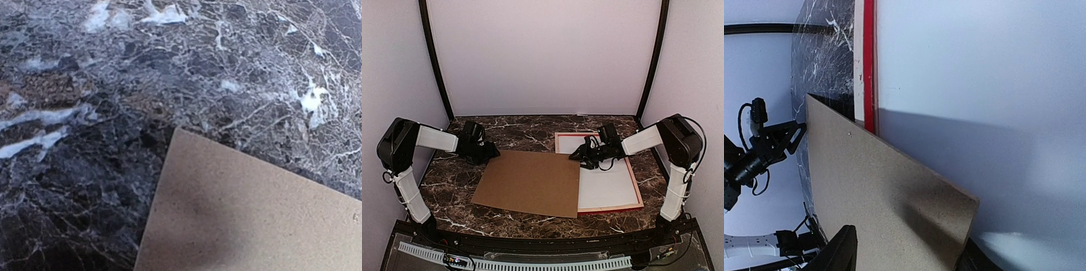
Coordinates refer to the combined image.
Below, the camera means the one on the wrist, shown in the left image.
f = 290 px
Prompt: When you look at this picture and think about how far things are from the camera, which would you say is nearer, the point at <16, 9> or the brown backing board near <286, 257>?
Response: point at <16, 9>

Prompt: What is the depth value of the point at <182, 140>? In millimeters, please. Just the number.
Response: 111

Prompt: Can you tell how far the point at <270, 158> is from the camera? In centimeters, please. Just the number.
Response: 13

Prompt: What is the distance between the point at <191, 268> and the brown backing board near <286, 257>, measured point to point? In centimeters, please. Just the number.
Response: 5

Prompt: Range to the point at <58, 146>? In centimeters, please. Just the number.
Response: 9

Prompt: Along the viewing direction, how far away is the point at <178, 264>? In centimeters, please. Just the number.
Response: 10

